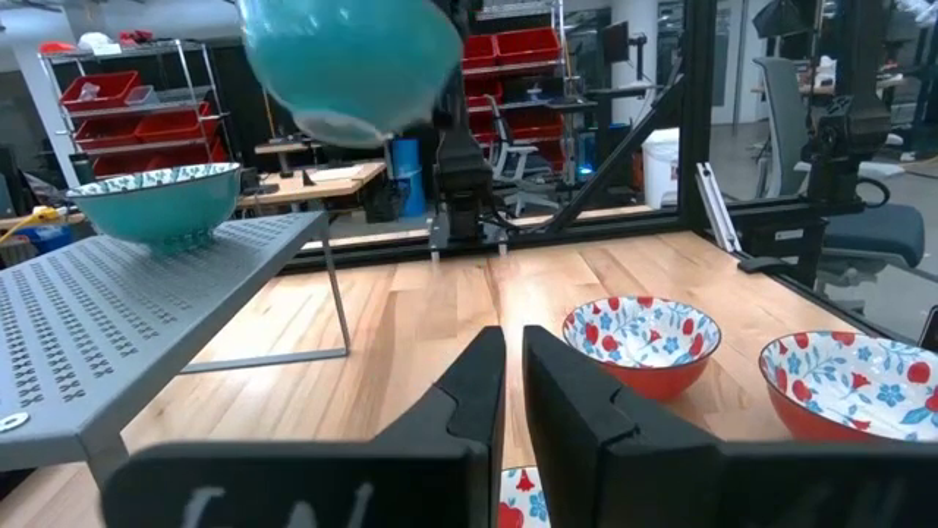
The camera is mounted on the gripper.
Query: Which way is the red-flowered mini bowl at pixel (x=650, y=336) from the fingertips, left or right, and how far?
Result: 14.8 centimeters right
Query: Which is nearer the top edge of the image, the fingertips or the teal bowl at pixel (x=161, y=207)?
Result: the teal bowl at pixel (x=161, y=207)
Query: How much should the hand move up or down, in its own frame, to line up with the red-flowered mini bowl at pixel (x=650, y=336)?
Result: 14.7 centimeters down
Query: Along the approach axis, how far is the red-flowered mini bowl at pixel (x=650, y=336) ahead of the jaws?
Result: around 28.3 centimeters
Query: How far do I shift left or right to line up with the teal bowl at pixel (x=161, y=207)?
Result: 23.0 centimeters left
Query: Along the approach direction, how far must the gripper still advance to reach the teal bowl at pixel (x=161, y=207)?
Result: around 22.9 centimeters
